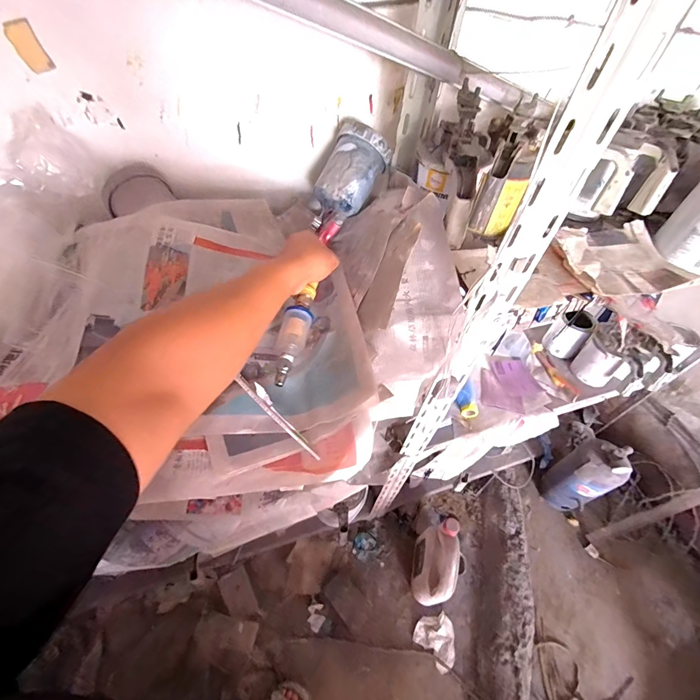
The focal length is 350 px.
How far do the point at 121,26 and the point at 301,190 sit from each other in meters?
0.32

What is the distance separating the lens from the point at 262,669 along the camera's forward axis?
0.98 meters

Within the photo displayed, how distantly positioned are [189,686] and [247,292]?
1.22 metres

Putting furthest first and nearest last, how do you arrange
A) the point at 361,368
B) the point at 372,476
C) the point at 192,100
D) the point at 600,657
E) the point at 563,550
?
the point at 563,550 > the point at 600,657 > the point at 372,476 > the point at 192,100 > the point at 361,368

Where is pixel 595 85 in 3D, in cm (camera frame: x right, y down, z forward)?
(19.9, -21.5, 28.6)

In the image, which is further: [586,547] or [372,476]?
[586,547]

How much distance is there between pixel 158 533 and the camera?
2.412 feet

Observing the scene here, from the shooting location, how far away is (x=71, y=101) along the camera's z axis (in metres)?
0.48

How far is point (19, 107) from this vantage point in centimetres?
46.2

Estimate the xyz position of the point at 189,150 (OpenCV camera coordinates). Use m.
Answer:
(-0.258, -0.322, 0.569)

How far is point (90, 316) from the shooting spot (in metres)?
0.45

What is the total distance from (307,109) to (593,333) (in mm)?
983

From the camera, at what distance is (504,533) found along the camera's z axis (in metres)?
1.28

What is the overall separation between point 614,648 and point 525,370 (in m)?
0.95

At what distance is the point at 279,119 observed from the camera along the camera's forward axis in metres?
0.59

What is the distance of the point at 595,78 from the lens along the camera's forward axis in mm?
280

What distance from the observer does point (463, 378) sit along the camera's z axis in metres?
0.61

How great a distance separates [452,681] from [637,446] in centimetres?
113.7

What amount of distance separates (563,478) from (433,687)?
779mm

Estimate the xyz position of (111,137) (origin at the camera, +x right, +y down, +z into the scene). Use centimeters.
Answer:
(-35.8, -31.9, 53.1)

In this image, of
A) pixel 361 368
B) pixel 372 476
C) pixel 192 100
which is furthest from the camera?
pixel 372 476

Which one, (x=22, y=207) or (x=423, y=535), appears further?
(x=423, y=535)
